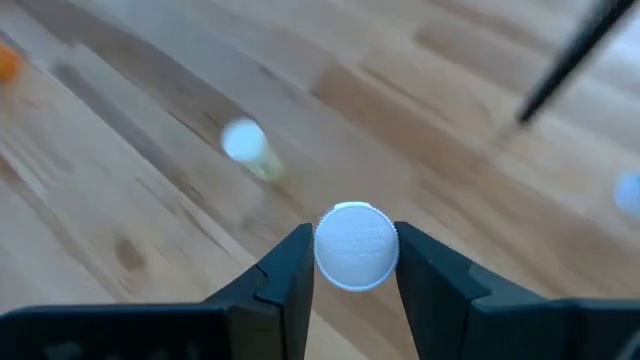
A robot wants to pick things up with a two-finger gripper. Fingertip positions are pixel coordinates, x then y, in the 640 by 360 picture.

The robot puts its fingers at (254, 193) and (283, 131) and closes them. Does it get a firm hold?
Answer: Yes

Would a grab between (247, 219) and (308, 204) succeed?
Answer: No

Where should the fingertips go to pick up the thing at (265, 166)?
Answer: [[235, 180], [284, 136]]

